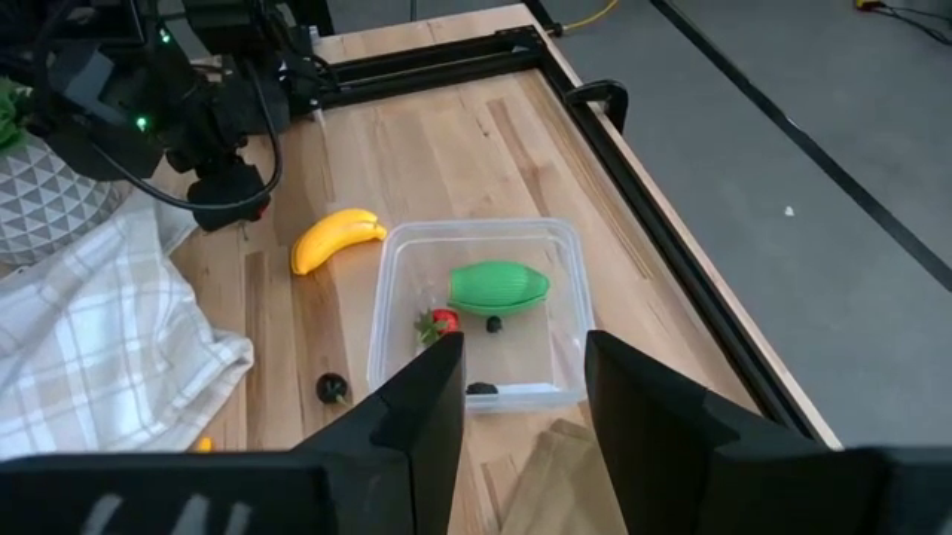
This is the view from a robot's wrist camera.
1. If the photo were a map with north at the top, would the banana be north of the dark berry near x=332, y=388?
Yes.
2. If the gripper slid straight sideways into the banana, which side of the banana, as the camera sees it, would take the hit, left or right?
Right.
